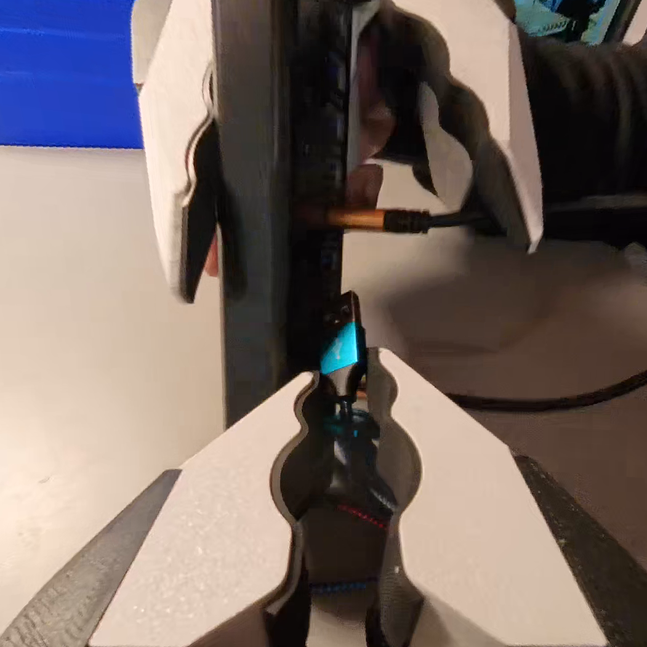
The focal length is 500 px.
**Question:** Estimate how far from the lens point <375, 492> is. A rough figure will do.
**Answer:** about 0.13 metres

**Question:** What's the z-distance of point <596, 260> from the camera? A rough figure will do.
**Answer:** about 0.36 metres

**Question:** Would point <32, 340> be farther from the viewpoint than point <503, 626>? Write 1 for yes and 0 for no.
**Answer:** 1

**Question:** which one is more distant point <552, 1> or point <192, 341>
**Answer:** point <552, 1>

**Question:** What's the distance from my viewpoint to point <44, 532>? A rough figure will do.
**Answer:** about 0.18 metres

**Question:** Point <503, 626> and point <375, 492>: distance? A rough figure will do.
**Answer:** about 0.08 metres

